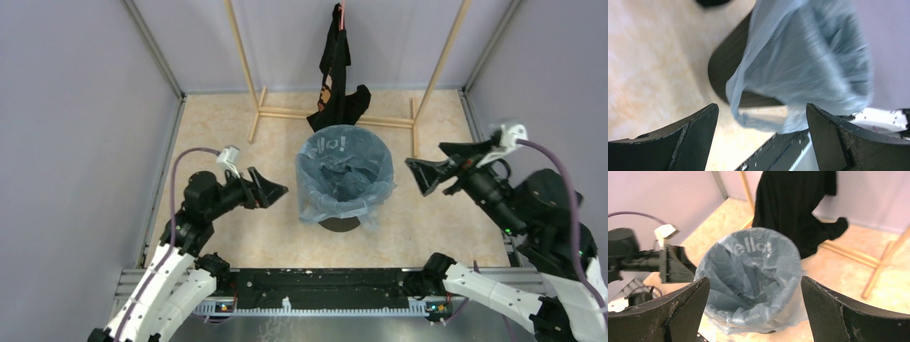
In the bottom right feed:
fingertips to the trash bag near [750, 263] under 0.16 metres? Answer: no
